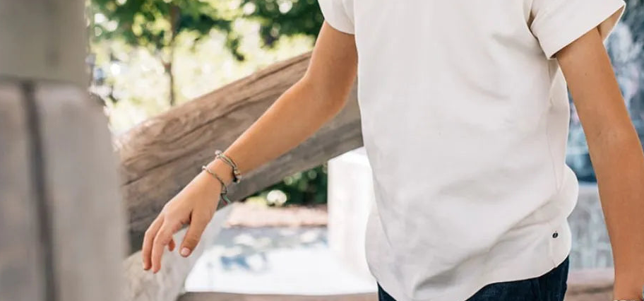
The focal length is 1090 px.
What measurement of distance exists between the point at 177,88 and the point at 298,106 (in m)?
9.55

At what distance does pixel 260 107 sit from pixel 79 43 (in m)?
2.00

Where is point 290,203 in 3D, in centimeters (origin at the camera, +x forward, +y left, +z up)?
(1192, 34, -58)

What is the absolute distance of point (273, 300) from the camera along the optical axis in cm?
282

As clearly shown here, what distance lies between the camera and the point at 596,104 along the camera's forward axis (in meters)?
1.33

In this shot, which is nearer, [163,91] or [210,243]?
[210,243]

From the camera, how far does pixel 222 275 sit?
26.1 feet

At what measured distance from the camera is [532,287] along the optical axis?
1455 millimetres

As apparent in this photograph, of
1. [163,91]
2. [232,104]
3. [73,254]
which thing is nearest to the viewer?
[73,254]

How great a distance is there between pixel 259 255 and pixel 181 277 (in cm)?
619

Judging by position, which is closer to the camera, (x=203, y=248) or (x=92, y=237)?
(x=92, y=237)

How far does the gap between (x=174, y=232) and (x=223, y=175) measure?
0.46 ft

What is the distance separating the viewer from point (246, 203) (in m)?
12.3

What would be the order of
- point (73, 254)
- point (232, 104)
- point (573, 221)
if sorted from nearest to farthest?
point (73, 254), point (232, 104), point (573, 221)

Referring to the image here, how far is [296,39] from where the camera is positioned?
11.9 metres

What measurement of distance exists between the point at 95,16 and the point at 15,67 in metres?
0.10

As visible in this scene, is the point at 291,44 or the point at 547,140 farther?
the point at 291,44

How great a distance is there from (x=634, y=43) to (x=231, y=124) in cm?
569

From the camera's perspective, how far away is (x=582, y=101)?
1339mm

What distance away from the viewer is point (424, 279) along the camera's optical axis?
1.49m

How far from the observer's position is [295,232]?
10.2 m

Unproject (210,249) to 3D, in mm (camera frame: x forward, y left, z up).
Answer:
(9170, 933, -832)

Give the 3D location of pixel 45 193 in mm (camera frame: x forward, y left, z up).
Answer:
(407, 103, -16)
